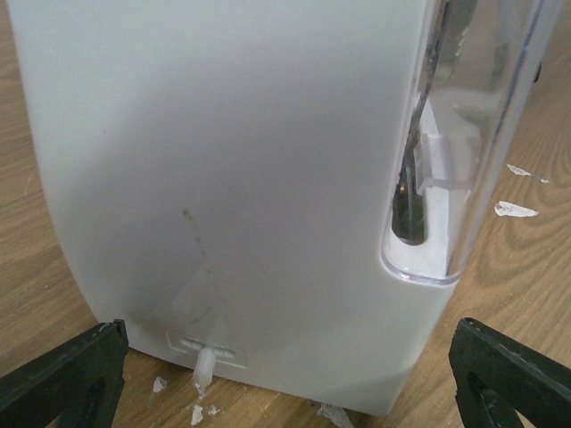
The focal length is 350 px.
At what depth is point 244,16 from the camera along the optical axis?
48mm

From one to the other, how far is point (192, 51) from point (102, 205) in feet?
0.134

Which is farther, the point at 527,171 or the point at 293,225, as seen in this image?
the point at 527,171

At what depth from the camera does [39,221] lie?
150mm

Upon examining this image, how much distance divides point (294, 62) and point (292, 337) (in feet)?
0.212

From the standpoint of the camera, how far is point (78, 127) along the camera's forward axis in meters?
0.065

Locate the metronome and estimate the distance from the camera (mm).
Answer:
[233, 179], 63 mm

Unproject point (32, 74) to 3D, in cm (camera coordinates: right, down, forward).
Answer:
(-4.5, -2.5, 6.1)

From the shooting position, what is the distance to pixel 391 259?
0.067m

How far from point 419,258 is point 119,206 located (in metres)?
0.063

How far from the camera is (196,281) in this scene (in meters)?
0.083

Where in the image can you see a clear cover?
(464, 134)

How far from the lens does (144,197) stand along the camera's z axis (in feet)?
0.233

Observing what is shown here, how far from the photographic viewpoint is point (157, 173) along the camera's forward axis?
67mm

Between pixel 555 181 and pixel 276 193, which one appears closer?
pixel 276 193

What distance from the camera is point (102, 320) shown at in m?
0.105

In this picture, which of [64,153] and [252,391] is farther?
[252,391]

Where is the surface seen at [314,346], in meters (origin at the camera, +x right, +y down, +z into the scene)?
(0.008, 0.033, 0.088)
